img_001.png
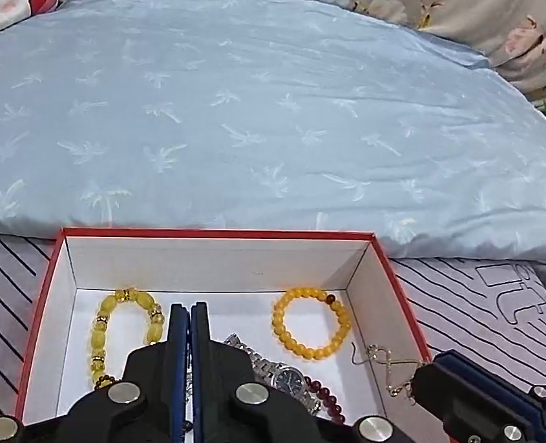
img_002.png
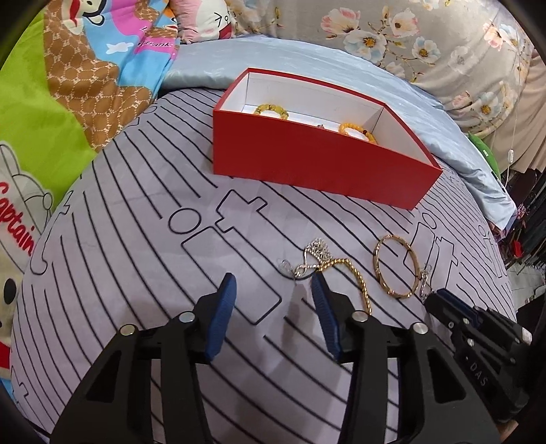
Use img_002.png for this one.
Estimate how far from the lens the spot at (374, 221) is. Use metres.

0.188

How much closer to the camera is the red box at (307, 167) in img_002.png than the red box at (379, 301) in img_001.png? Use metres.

0.107

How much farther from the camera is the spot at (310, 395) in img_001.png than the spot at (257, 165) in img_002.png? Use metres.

0.077

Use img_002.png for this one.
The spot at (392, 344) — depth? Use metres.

0.061

